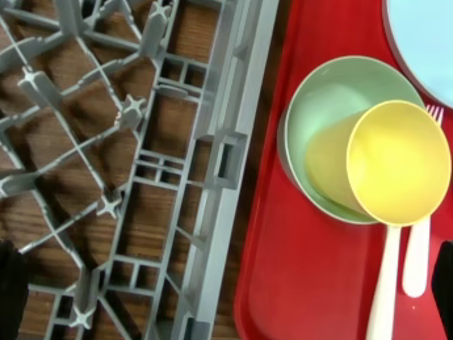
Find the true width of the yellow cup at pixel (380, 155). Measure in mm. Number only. 83
